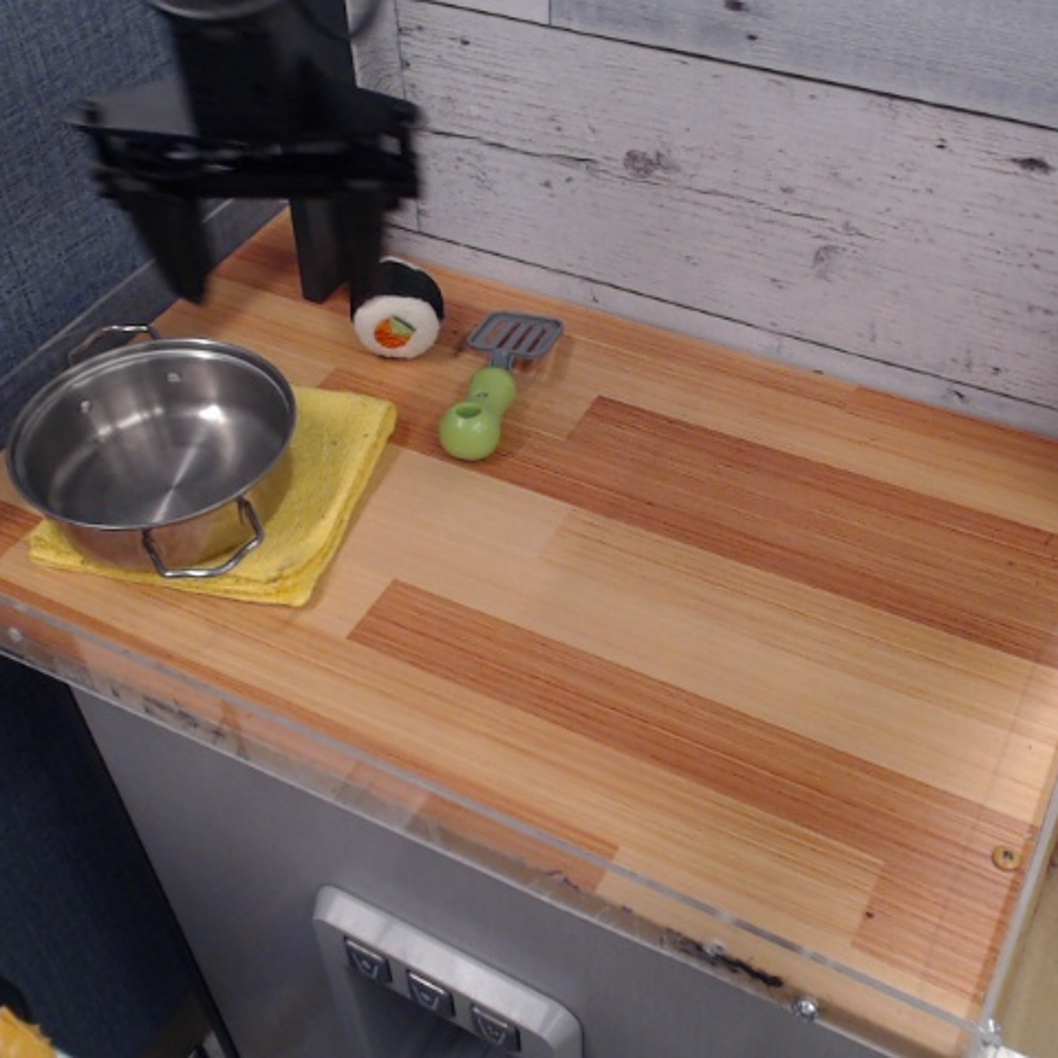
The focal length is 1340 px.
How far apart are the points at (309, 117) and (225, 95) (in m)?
0.027
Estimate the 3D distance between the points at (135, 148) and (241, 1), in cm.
7.1
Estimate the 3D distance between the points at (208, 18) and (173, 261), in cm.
9.5
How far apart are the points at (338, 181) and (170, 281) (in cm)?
6.8
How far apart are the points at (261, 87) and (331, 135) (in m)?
0.025
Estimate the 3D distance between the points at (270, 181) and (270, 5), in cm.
6.7
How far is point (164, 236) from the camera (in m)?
0.417
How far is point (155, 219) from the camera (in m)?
0.411
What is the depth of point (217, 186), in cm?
41.3
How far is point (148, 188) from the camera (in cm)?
40.2
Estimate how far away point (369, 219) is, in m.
0.413
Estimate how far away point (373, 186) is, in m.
0.404
